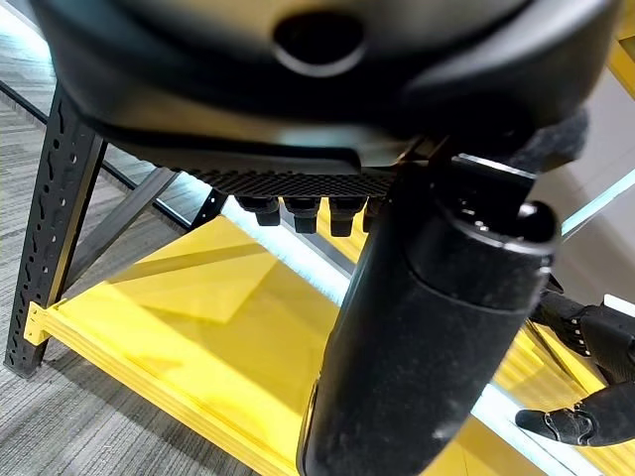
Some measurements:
The estimated depth of pixel (x=86, y=64) from the camera is 5 centimeters.
Looking through the camera, pixel (x=445, y=234) is about 6 centimeters away.
The depth of pixel (x=360, y=339) is 8 centimeters.
Looking through the camera, pixel (x=178, y=253) is about 55 centimeters away.
In the depth comparison of pixel (x=66, y=108) and pixel (x=223, y=271), the closer one is pixel (x=66, y=108).
